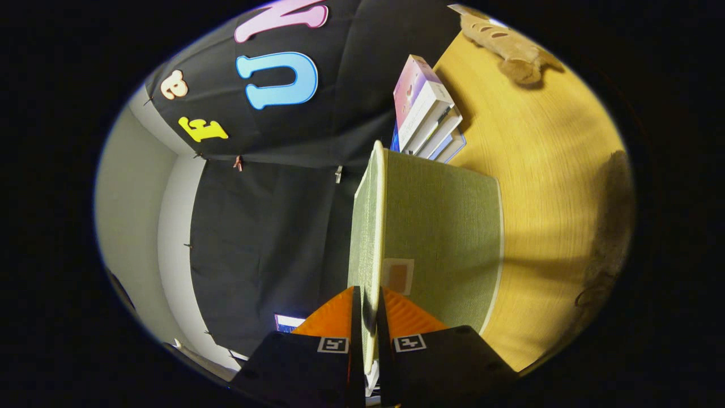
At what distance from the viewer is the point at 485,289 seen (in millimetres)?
164

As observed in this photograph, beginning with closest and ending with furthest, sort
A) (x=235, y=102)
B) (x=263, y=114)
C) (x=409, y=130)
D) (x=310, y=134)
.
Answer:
(x=409, y=130), (x=235, y=102), (x=263, y=114), (x=310, y=134)

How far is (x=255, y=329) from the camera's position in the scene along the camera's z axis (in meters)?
0.788

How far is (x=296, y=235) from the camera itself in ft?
3.232

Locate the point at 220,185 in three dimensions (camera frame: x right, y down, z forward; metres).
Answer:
(-1.057, -0.213, 1.020)

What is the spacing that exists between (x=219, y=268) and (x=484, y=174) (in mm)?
1391

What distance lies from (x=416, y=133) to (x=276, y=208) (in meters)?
0.975

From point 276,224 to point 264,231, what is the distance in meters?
0.091

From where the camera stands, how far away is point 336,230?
1.012m

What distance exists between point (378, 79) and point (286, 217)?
919 millimetres

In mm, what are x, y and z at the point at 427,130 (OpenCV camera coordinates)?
(96, -149, 260)

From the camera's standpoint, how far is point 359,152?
984mm

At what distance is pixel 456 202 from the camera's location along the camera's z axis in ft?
0.547

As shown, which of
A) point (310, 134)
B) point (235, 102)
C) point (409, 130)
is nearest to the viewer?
point (409, 130)

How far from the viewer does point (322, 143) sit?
0.937 m

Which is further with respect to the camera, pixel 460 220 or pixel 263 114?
pixel 263 114

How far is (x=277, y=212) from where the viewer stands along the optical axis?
1.008 metres

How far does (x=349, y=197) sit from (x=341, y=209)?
96 millimetres

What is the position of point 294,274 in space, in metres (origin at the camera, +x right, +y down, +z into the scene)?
(-0.401, 0.403, 0.927)

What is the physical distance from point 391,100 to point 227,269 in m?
1.368

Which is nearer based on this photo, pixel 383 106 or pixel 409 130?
pixel 409 130

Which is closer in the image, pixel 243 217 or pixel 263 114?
pixel 263 114

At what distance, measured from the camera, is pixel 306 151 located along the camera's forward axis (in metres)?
1.012
